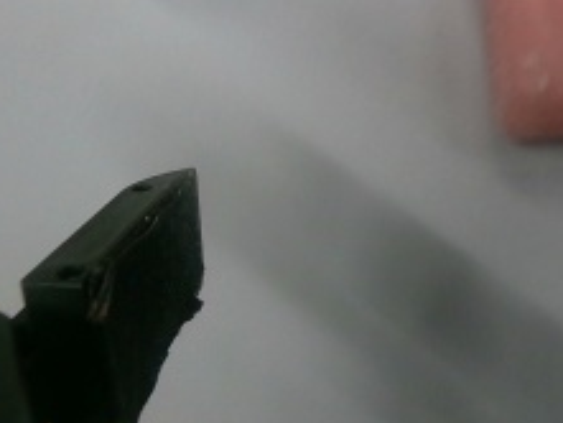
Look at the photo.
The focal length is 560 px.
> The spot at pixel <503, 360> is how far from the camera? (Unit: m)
0.144 m
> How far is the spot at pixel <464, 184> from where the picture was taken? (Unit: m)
0.150 m
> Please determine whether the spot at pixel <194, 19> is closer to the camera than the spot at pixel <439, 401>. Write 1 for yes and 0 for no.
0
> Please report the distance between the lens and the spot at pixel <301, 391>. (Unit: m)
0.155 m
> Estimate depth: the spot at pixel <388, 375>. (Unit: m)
0.150 m
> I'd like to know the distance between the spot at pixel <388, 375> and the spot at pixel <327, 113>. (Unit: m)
0.075 m
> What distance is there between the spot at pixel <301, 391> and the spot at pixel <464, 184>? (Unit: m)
0.072 m
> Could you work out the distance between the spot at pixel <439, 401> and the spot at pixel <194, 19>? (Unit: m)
0.132 m
